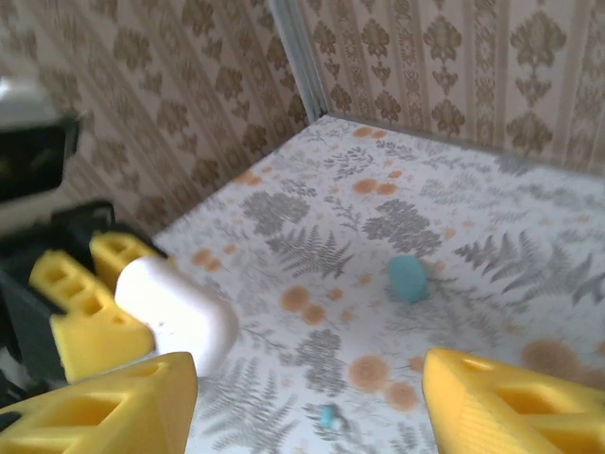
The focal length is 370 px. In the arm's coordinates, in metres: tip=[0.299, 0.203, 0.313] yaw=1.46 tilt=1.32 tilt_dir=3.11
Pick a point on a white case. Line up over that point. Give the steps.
White case: pixel (180, 317)
Going straight down, the gripper lands: below the image
Offset right in the image ≈ -0.062 m
Offset up in the image ≈ 0.045 m
Image right, in the arm's axes = (cos(yaw), sin(yaw)) = (cos(1.46), sin(1.46)) = (0.111, 0.994)
Image up, in the arm's axes = (-sin(yaw), cos(yaw)) = (-0.994, 0.111)
Move = offset right × image right + offset up × image up = -0.062 × (0.111, 0.994) + 0.045 × (-0.994, 0.111) = (-0.052, -0.057) m
Target = tip + move = (0.299, 0.203) + (-0.052, -0.057) = (0.247, 0.146) m
Distance to move = √((-0.052)² + (-0.057)²) = 0.077 m
Lined up to begin with (within 0.02 m)? 0.077 ≥ 0.02, so no
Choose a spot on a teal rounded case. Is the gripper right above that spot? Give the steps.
Teal rounded case: pixel (408, 280)
Going straight down, the gripper lands: below the image
Offset right in the image ≈ 0.046 m
Offset up in the image ≈ 0.242 m
Image right, in the arm's axes = (cos(yaw), sin(yaw)) = (cos(1.46), sin(1.46)) = (0.111, 0.994)
Image up, in the arm's axes = (-sin(yaw), cos(yaw)) = (-0.994, 0.111)
Move = offset right × image right + offset up × image up = 0.046 × (0.111, 0.994) + 0.242 × (-0.994, 0.111) = (-0.235, 0.073) m
Target = tip + move = (0.299, 0.203) + (-0.235, 0.073) = (0.064, 0.276) m
Distance to move = √((-0.235)² + 0.073²) = 0.246 m
Lined up (within 0.02 m)? 0.246 ≥ 0.02, so no
